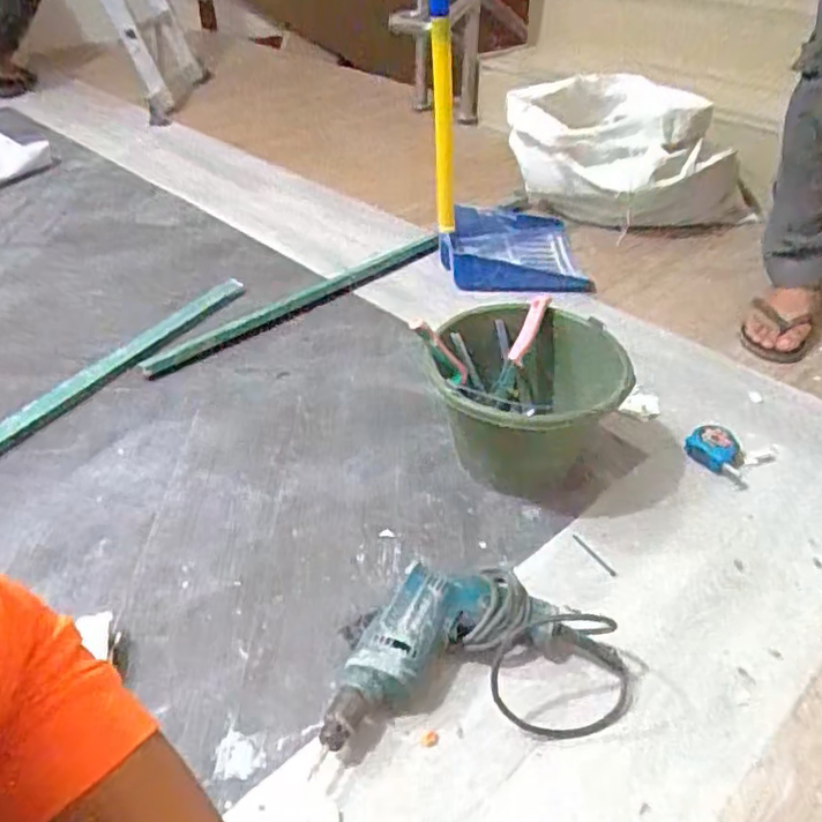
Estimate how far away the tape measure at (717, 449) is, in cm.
99.6
